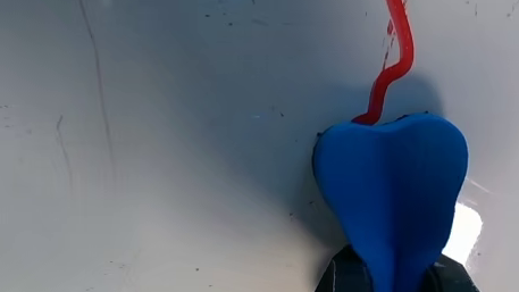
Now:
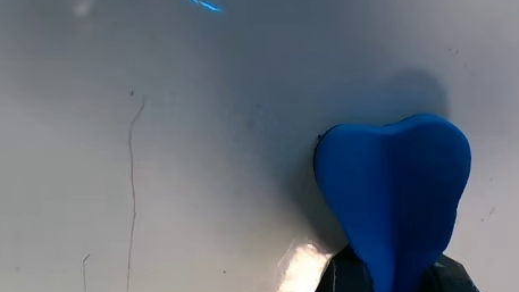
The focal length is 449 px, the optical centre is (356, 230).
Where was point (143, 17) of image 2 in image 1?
out of view
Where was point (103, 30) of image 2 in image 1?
out of view
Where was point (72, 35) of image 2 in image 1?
out of view
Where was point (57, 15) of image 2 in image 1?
out of view
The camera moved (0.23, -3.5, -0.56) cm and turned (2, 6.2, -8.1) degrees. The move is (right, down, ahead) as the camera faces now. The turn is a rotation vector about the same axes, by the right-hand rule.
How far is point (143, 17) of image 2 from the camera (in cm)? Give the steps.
Same point in image 1: out of view, so can't triangulate
Depth ≈ 9.2 cm
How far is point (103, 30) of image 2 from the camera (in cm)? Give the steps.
Same point in image 1: out of view, so can't triangulate
Depth ≈ 9.1 cm
